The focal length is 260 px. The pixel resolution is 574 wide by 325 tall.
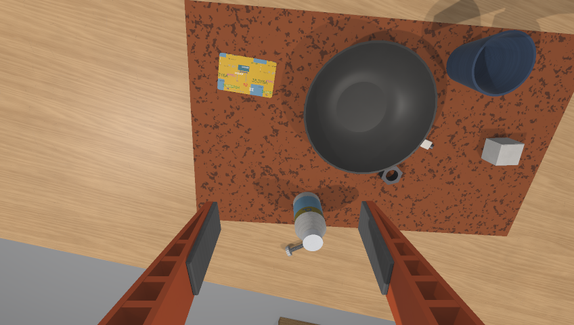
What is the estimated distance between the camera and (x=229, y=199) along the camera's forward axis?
487 mm

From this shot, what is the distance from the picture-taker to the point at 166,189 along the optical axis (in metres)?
0.478

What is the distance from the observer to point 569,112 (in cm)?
43.6

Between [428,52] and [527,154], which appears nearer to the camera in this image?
[428,52]

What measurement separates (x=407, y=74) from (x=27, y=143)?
2.037ft

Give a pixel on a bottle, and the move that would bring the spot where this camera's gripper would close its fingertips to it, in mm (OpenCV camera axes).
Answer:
[309, 221], offset (34, 66, 286)

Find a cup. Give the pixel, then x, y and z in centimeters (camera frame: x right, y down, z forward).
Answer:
(493, 63), at (29.9, -14.4, 38.3)

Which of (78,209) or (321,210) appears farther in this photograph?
(78,209)

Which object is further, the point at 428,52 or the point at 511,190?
the point at 511,190

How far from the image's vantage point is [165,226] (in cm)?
50.8

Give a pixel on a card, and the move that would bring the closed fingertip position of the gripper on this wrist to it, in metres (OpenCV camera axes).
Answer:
(246,75), offset (-0.064, -0.157, 0.287)

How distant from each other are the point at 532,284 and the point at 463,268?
6.65 inches

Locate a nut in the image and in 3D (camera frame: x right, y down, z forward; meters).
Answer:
[392,178], at (0.185, 0.028, 0.466)

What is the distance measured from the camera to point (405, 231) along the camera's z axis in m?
0.519

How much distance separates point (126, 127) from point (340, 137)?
35.3 centimetres

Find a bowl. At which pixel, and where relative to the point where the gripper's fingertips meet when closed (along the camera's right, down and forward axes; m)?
[370, 107], offset (0.133, -0.112, 0.304)

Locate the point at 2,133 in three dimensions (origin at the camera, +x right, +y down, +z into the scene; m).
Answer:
(-0.469, -0.048, 0.436)

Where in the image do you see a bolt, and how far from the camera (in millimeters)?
[292,249], 517 millimeters

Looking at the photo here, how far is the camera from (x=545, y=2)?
0.377 metres

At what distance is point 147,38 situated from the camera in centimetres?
38.7

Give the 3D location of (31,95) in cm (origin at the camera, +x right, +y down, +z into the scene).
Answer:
(-40.0, -10.4, 41.5)

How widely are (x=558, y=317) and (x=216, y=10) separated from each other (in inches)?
37.87

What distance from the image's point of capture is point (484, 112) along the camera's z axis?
434mm
